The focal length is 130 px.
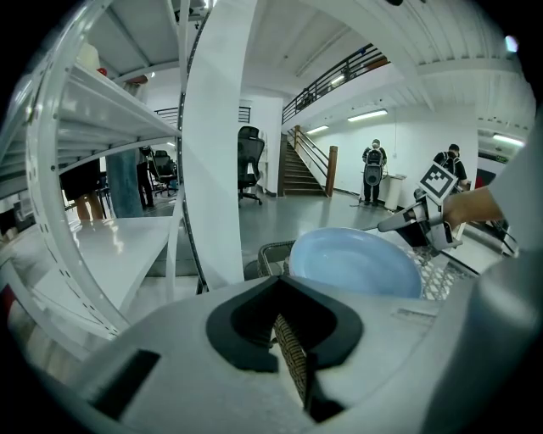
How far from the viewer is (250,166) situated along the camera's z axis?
5.753 feet

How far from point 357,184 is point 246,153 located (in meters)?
3.153

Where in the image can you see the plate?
(353, 263)

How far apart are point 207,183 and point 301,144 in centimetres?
404.1

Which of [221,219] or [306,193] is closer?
[221,219]

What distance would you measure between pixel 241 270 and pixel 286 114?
17.517 feet

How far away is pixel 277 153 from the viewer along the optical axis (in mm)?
2349

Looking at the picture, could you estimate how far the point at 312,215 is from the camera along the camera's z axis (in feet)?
5.212

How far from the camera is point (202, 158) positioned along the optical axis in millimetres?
441

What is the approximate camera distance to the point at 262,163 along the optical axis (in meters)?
2.599

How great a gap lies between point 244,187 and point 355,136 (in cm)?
344.7

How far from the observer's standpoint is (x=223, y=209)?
1.775 ft

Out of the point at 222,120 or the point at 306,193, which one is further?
the point at 306,193

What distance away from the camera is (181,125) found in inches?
15.07

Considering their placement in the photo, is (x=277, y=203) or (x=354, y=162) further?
(x=354, y=162)

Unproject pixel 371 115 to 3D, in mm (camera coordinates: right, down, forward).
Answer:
(2491, -2562, 2347)

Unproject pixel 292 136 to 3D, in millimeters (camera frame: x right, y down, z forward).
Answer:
(630, -2834, 4246)

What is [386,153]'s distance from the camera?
2333 mm
